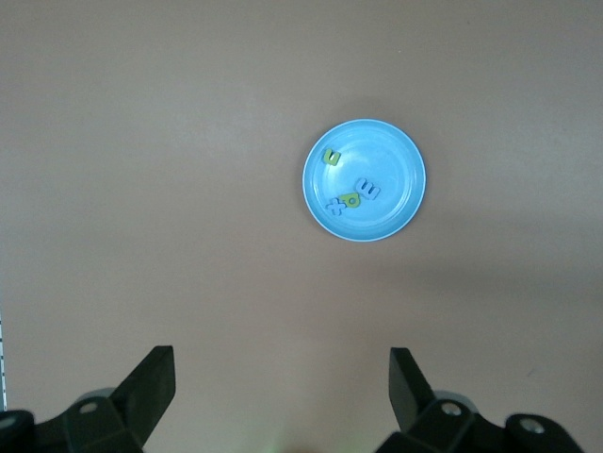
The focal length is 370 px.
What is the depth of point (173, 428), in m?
0.750
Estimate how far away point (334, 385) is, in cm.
69.4
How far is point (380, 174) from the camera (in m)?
0.613
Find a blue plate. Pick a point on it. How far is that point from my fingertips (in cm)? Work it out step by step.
Where the fingertips would meet: at (281, 368), depth ≈ 16.4 cm
Blue plate: at (365, 167), depth ≈ 61.4 cm
Ahead = object depth - fingertip depth = 61.4 - 16.4 = 45.0 cm
Right of the fingertips ≈ 11.2 cm
Down from the fingertips ≈ -16.8 cm
Total distance = sqrt(ahead^2 + right^2 + down^2) = sqrt(45.0^2 + 11.2^2 + (-16.8)^2) = 49.3 cm
